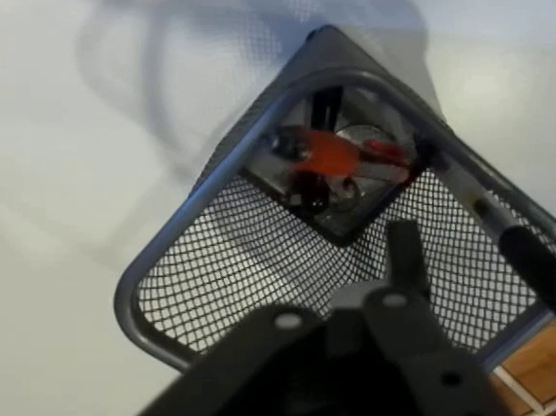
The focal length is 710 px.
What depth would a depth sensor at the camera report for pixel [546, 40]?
From the viewpoint of this photo, pixel [546, 40] is 26.6 centimetres away.
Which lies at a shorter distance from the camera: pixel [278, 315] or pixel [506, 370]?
Of pixel [278, 315] and pixel [506, 370], the one in front from the camera's view is pixel [278, 315].
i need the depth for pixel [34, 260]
The distance between the lens and pixel [34, 260] is 31.9 centimetres.
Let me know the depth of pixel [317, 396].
From the lens, pixel [317, 396] is about 11.9 centimetres away.
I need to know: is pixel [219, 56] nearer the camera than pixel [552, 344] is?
yes
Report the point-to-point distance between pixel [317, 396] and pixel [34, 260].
A straight line from pixel [317, 396] to pixel [34, 260] would be 22.8 centimetres long.
